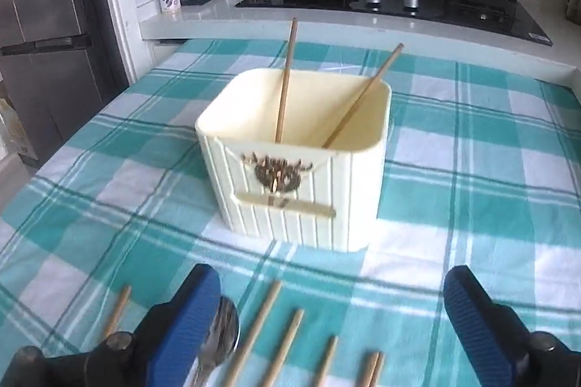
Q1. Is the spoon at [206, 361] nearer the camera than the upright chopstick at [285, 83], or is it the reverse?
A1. spoon

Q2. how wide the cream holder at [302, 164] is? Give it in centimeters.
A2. 15.2

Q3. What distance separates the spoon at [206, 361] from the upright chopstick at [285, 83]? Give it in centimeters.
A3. 27.7

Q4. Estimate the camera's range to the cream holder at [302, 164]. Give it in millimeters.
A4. 275

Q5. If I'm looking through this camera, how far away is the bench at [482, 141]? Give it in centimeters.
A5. 47.2

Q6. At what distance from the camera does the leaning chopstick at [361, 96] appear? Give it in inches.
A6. 13.6

